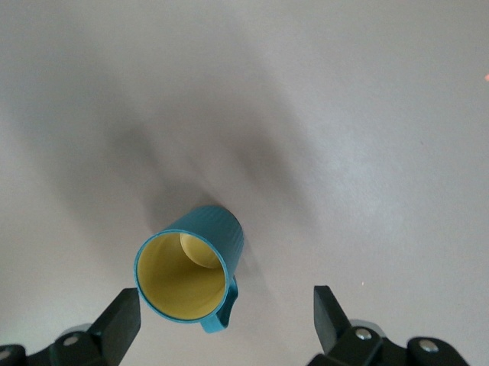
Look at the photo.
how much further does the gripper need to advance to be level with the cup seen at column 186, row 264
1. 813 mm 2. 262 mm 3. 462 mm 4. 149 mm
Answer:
4
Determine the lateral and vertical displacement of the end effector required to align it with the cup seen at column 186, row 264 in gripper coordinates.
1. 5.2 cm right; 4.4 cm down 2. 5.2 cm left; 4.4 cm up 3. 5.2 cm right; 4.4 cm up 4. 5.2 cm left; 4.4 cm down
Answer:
4
